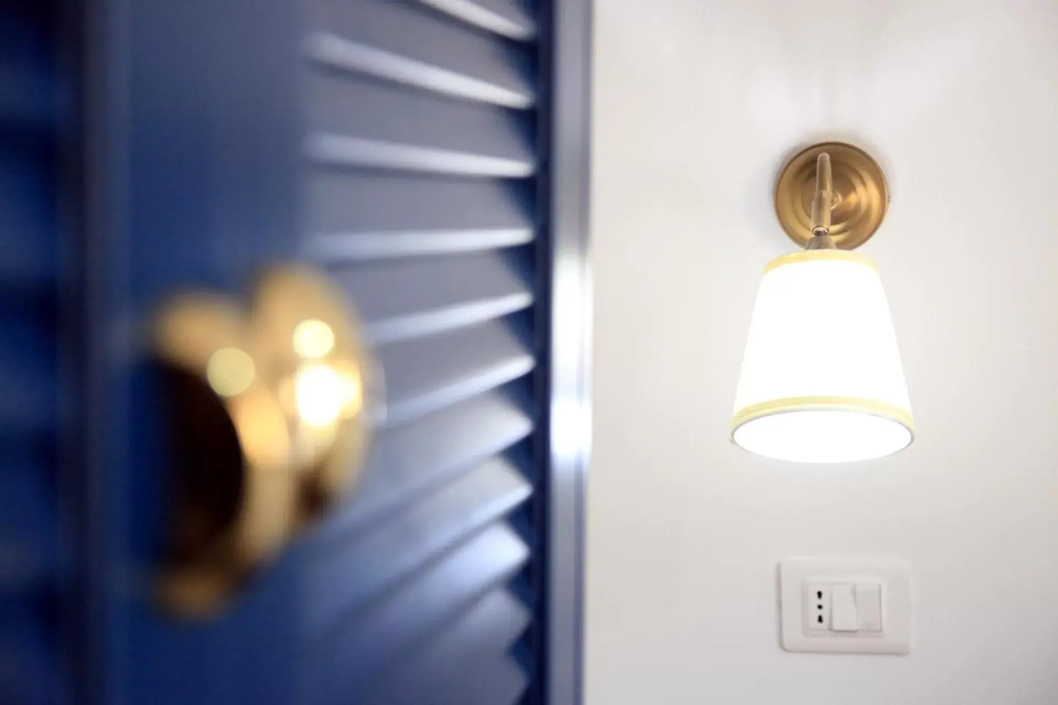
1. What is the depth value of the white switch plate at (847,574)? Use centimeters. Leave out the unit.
156.0
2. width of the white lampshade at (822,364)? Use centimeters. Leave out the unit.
16.9
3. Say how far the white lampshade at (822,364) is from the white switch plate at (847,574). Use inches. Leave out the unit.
13.6
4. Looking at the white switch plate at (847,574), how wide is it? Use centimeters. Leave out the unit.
12.3
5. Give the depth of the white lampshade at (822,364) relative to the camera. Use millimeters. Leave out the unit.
1288
